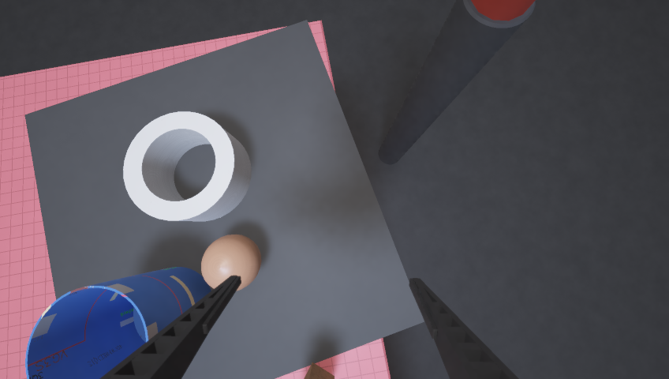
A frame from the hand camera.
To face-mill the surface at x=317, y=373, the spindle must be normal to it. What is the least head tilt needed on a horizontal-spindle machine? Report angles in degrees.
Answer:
0
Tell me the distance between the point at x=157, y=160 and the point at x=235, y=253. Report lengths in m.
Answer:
0.142
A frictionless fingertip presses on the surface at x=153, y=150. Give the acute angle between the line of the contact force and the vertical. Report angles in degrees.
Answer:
90
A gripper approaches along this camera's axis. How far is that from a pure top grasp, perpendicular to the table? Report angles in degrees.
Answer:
9
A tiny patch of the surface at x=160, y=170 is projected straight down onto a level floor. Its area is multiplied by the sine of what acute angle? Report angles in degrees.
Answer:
0
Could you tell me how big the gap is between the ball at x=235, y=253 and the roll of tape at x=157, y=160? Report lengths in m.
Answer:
0.027
